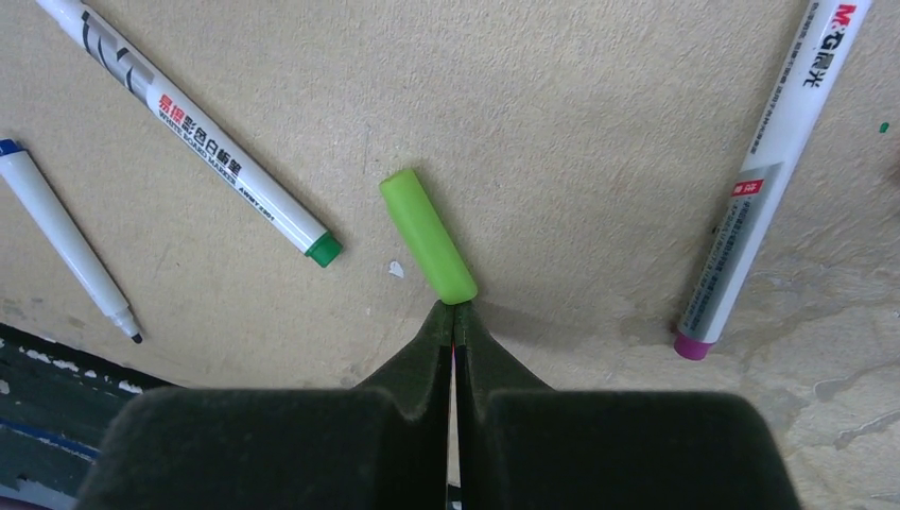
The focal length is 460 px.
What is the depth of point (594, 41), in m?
0.107
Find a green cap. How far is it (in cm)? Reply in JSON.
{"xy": [428, 237], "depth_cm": 13.2}
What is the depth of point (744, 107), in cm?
10.6
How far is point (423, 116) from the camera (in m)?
0.125
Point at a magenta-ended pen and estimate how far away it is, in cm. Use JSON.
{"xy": [764, 175], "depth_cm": 10.3}
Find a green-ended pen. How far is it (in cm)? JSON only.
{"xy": [195, 139], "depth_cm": 13.4}
